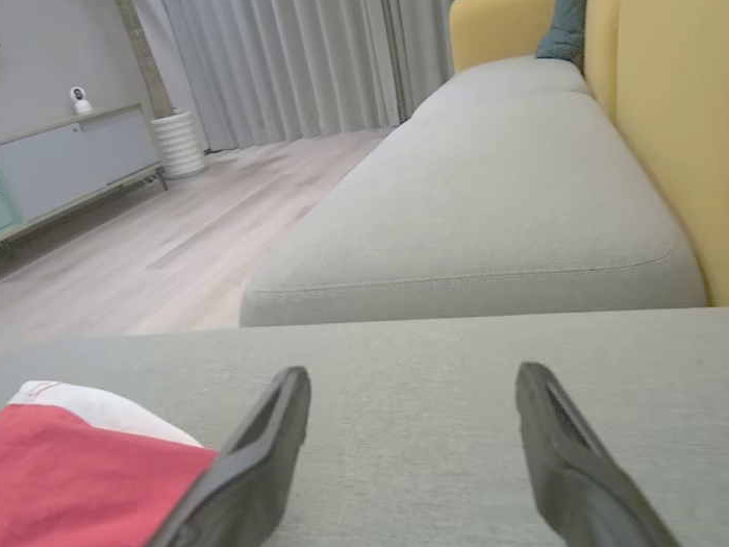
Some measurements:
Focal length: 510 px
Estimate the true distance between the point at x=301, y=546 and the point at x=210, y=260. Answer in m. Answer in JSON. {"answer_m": 1.74}
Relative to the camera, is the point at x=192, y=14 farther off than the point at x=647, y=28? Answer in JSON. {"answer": true}
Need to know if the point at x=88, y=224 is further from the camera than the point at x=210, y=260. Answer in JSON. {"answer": true}
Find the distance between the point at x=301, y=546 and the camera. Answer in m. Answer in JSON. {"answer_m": 0.22}
